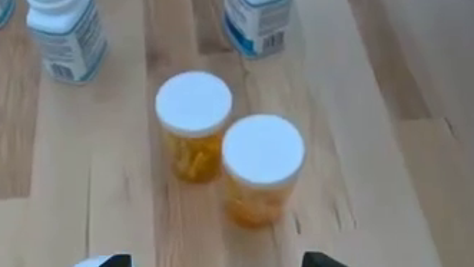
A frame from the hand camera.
Please compute the straight-line distance between the white cap located at (194, 94) and the white bottle located at (63, 22). (in cm)
In the real scene, the white cap located at (194, 94) and the white bottle located at (63, 22) are separated by 11.7 cm, point to point.

Which has more distance from the camera: the white cap located at (194, 94) or the white bottle located at (63, 22)?
Of the white bottle located at (63, 22) and the white cap located at (194, 94), the camera is farther from the white bottle.

I need the width of the white cap located at (194, 94). (in cm)
Measured across, the white cap located at (194, 94) comes to 4.4 cm.

